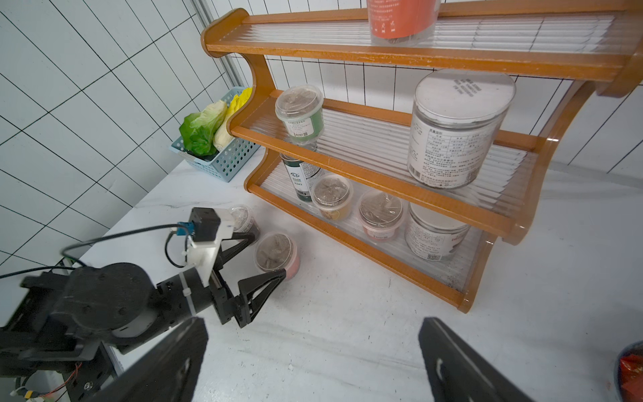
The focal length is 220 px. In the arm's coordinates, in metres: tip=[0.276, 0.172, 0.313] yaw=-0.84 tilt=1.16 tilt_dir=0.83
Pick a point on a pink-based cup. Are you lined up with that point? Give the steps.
Pink-based cup: at (276, 252)
Going straight down, the gripper lands at: (357, 377)
Gap right in the image: about -0.121 m
Gap up in the image: about 0.165 m
Image right, in the arm's axes = (cos(yaw), sin(yaw)) = (cos(-0.84), sin(-0.84)) = (0.667, -0.745)
Image up, in the arm's axes = (-sin(yaw), cos(yaw)) = (0.745, 0.667)
Move = gap right * image right + gap up * image up = -0.121 * (0.667, -0.745) + 0.165 * (0.745, 0.667) = (0.042, 0.200) m
New position = tip + move = (0.276, 0.172) + (0.042, 0.200) = (0.318, 0.372) m
Distance to move = sqrt(0.042^2 + 0.200^2) = 0.204 m
Lined up (within 0.02 m)? 0.204 >= 0.02, so no
